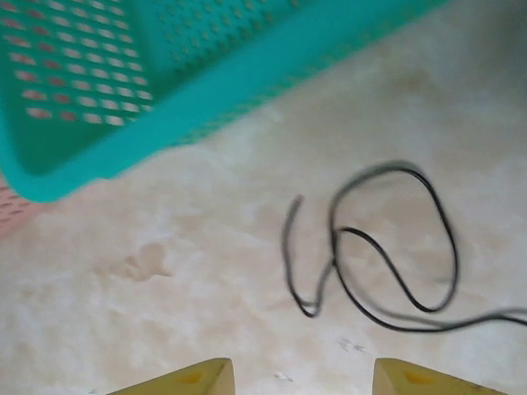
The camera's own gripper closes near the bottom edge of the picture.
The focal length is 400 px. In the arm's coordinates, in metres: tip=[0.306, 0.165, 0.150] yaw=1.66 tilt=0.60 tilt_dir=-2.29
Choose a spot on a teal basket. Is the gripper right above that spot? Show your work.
Teal basket: pixel (102, 74)
Spot straight below the gripper: (409, 284)
Error right in the image ≈ -0.175 m
Error up in the image ≈ 0.124 m
Image right, in the arm's axes = (cos(yaw), sin(yaw)) = (cos(1.66), sin(1.66)) = (-0.089, 0.996)
Image up, in the arm's axes = (-sin(yaw), cos(yaw)) = (-0.996, -0.089)
Move = error right · image right + error up · image up = -0.175 · (-0.089, 0.996) + 0.124 · (-0.996, -0.089) = (-0.108, -0.185) m
Target = tip + move = (0.306, 0.165) + (-0.108, -0.185) = (0.198, -0.020) m
Length of the move = √((-0.108)² + (-0.185)²) = 0.214 m
Lined up (within 0.02 m)? 0.214 ≥ 0.02, so no
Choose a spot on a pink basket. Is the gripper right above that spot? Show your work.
Pink basket: pixel (3, 212)
Spot straight below the gripper: (409, 284)
Error right in the image ≈ -0.301 m
Error up in the image ≈ 0.040 m
Image right, in the arm's axes = (cos(yaw), sin(yaw)) = (cos(1.66), sin(1.66)) = (-0.089, 0.996)
Image up, in the arm's axes = (-sin(yaw), cos(yaw)) = (-0.996, -0.089)
Move = error right · image right + error up · image up = -0.301 · (-0.089, 0.996) + 0.040 · (-0.996, -0.089) = (-0.013, -0.303) m
Target = tip + move = (0.306, 0.165) + (-0.013, -0.303) = (0.293, -0.138) m
Length of the move = √((-0.013)² + (-0.303)²) = 0.303 m
Lined up (within 0.02 m)? 0.303 ≥ 0.02, so no
